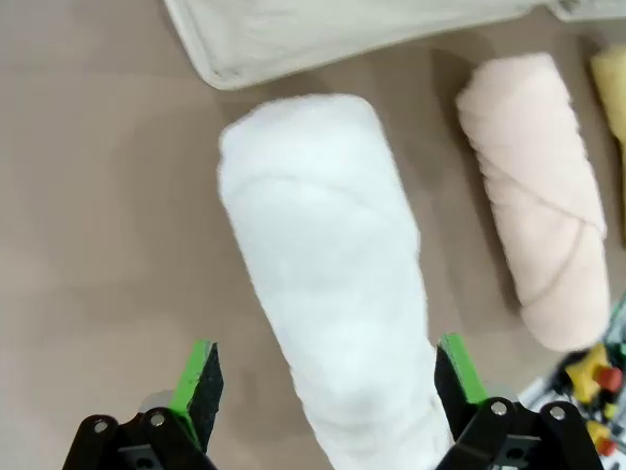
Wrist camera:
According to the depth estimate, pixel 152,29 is 19 cm from the camera.
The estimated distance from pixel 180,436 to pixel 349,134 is 13 cm.
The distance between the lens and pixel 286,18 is 13 cm.
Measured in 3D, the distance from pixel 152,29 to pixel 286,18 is 11 cm.
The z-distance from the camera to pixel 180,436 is 8 cm.
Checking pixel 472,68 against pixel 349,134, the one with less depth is pixel 349,134.
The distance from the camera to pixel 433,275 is 26 cm.
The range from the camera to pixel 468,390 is 10 cm.
